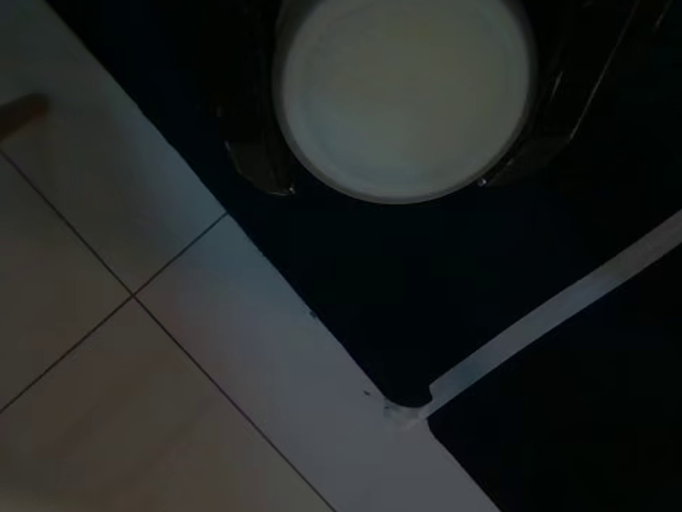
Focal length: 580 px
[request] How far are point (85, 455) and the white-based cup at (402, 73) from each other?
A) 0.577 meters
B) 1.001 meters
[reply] B)
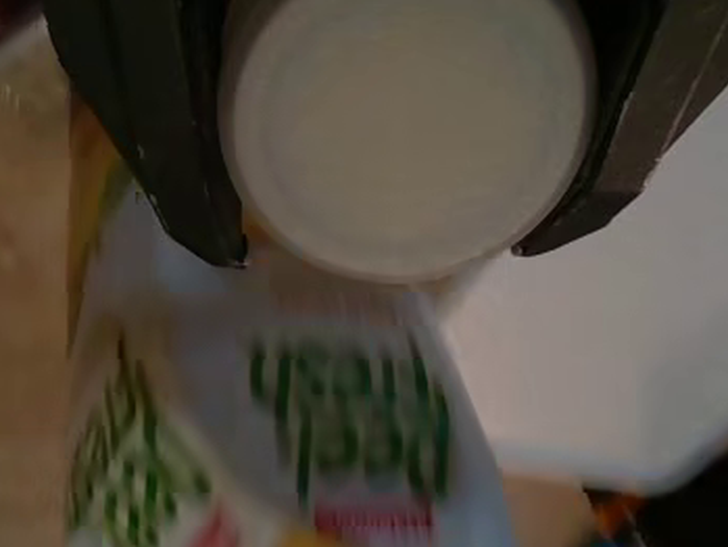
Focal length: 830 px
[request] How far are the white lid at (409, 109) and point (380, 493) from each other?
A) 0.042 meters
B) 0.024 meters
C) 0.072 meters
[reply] C)
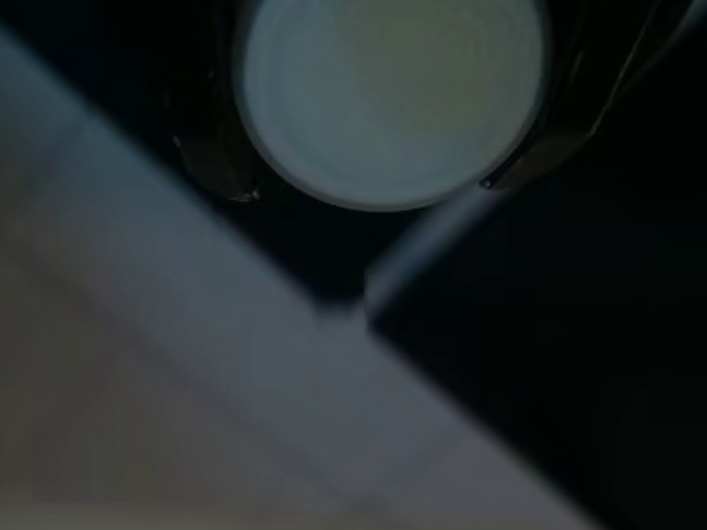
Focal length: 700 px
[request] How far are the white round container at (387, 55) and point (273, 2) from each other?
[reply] 0.013 meters.
